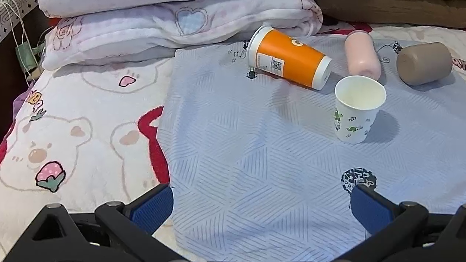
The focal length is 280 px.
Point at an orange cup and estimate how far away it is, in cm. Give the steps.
Pixel: (273, 52)
Edge pixels: (249, 43), (330, 71)
Size in pixels = √((330 - 249)² + (71 - 43)²) = 86 px
Physical size ≈ 14.2 cm
Distance from the camera = focal length · physical size / size in pixels = 280 · 14.2 / 86 = 46.2 cm
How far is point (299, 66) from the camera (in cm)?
43.9
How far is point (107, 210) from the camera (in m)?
0.086
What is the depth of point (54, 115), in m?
0.458
